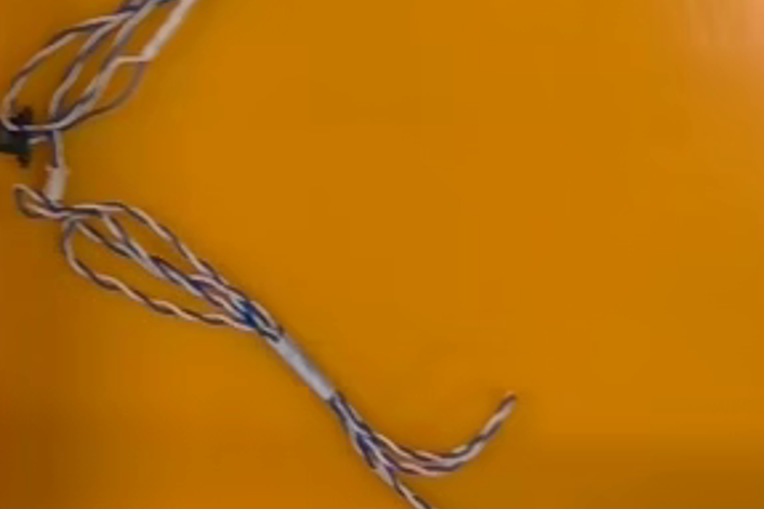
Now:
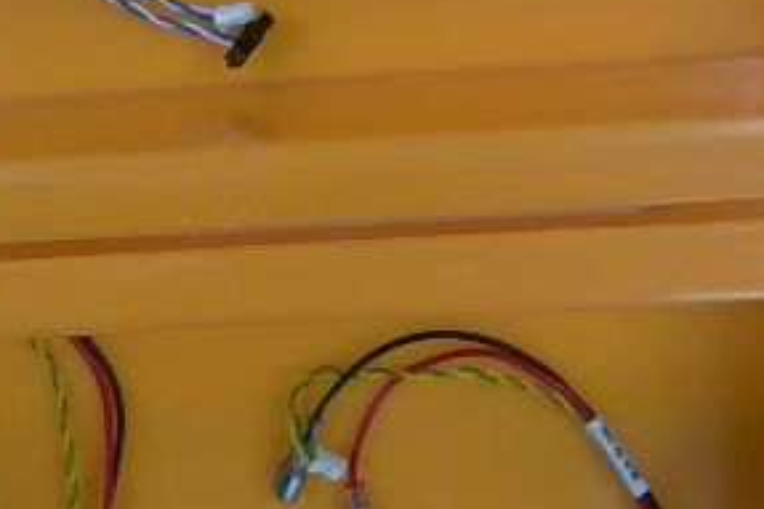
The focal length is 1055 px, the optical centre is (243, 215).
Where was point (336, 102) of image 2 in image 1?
out of view
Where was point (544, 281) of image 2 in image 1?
out of view
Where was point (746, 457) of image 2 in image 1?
out of view
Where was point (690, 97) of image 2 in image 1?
out of view
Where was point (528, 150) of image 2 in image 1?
out of view
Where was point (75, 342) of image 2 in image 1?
out of view
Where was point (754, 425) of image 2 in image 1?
out of view
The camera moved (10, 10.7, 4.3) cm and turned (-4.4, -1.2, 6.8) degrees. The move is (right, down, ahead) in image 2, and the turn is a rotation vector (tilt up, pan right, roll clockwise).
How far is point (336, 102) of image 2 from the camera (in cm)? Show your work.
In image 1: out of view, so can't triangulate
Depth by eye: about 22.6 cm
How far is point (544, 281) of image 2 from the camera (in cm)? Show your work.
In image 1: out of view, so can't triangulate
Depth by eye: about 18.6 cm
